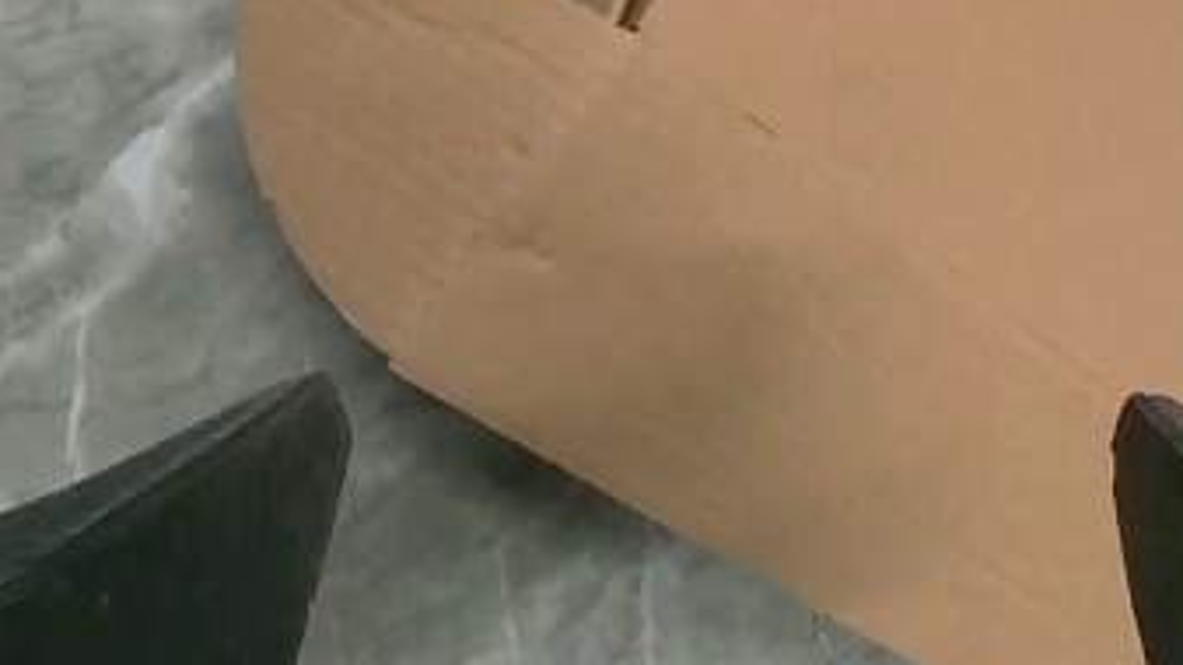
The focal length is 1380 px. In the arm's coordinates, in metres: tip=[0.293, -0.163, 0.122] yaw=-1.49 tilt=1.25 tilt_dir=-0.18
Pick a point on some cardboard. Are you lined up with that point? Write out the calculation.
Cardboard: pixel (946, 78)
Where the gripper would land if lowered vertically: (354, 493)
Error right in the image ≈ 0.072 m
Error up in the image ≈ 0.072 m
Image right, in the arm's axes = (cos(yaw), sin(yaw)) = (cos(-1.49), sin(-1.49)) = (0.081, -0.997)
Image up, in the arm's axes = (-sin(yaw), cos(yaw)) = (0.997, 0.081)
Move = error right × image right + error up × image up = 0.072 × (0.081, -0.997) + 0.072 × (0.997, 0.081) = (0.078, -0.066) m
Goal = tip + move = (0.293, -0.163) + (0.078, -0.066) = (0.371, -0.229) m
Distance to move = √(0.078² + (-0.066)²) = 0.102 m
Lined up (within 0.02 m)? 0.102 ≥ 0.02, so no
